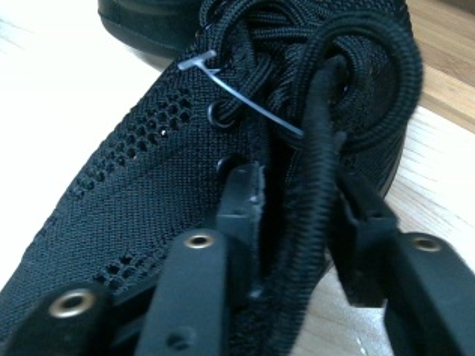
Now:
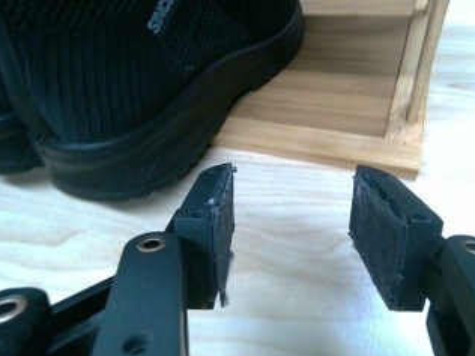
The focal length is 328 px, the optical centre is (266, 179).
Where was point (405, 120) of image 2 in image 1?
out of view
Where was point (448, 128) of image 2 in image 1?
out of view
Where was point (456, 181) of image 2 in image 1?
out of view
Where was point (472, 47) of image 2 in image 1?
out of view
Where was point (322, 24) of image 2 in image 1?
out of view
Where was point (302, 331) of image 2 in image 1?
out of view
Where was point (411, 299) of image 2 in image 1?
on the gripper
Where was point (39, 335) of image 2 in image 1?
on the gripper
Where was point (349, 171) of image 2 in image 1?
out of view
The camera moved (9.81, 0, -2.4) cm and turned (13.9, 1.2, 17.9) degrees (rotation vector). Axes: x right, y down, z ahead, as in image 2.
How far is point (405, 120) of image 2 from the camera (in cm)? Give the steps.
In image 1: out of view, so can't triangulate
Estimated depth ≈ 19.6 cm
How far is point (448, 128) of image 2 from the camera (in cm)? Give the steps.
In image 1: out of view, so can't triangulate
Estimated depth ≈ 20.0 cm
